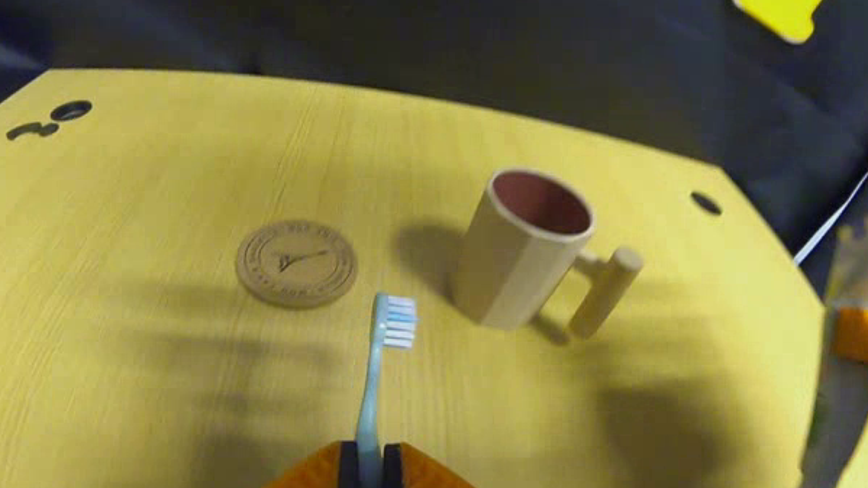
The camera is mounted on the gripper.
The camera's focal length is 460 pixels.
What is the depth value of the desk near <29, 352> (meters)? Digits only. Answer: 0.24
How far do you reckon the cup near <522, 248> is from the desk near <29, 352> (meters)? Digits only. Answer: 0.33
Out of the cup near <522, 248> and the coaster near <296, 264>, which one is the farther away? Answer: coaster
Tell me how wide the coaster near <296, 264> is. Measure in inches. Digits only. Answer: 4
